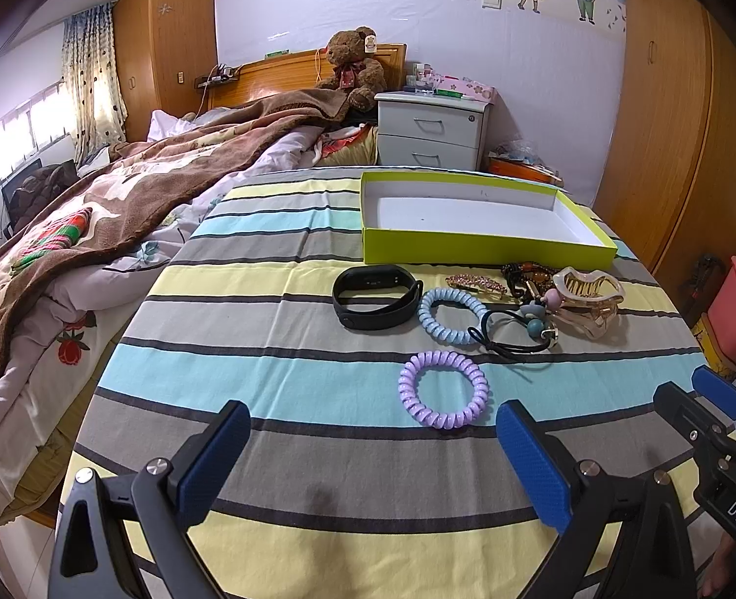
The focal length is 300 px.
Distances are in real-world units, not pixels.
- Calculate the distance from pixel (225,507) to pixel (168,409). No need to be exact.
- 8 centimeters
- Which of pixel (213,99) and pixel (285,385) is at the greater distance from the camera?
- Pixel (213,99)
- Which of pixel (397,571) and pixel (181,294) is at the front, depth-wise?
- Pixel (397,571)
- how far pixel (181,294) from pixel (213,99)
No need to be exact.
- 222 centimeters
